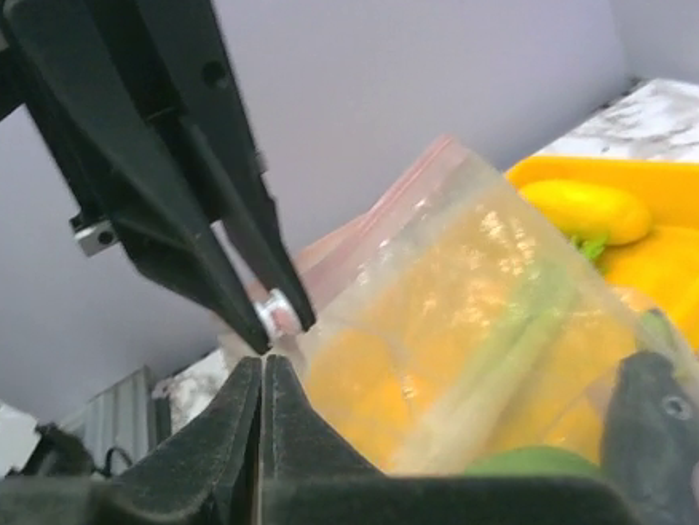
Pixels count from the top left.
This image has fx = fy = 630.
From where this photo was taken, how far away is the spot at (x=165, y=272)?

Approximately 8.5 inches.

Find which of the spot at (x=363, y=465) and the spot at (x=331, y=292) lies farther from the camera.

I think the spot at (x=331, y=292).

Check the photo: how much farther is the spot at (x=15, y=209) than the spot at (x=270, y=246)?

Depth difference is 19.7 inches.

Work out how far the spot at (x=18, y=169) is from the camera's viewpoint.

It's about 26.4 inches away.

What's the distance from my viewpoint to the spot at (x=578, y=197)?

I'd estimate 22.8 inches.

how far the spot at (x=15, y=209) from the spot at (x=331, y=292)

My estimate is 23.1 inches.

